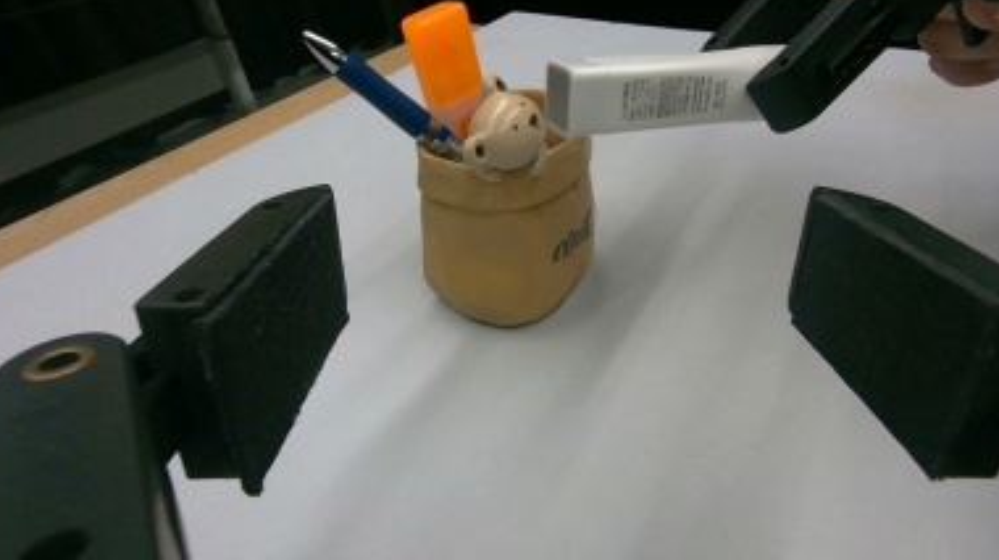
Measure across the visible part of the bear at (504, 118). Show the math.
Actual size ≈ 3.1 cm
Edge pixels: (504, 85), (504, 172)
Size in the image = 172 − 85 = 87 px
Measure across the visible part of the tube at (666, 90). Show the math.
Actual size ≈ 6.4 cm
Edge pixels: (547, 99), (749, 85)
Size in the image = √((749 − 547)² + (99 − 85)²) = 202 px
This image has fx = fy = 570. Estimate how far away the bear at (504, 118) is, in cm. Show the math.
Depth = focal length × actual size / size in the image = 570 × 3.1 / 87 = 20.3 cm
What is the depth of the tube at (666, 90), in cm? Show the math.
Depth = focal length × actual size / size in the image = 570 × 6.4 / 202 = 18.1 cm
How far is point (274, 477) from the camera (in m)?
0.204
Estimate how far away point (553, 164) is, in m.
0.219
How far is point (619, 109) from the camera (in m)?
0.166
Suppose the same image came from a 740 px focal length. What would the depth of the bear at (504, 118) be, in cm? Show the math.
Depth = focal length × actual size / size in the image = 740 × 3.1 / 87 = 26.4 cm
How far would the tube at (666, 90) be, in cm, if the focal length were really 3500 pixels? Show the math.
Depth = focal length × actual size / size in the image = 3500 × 6.4 / 202 = 110.9 cm
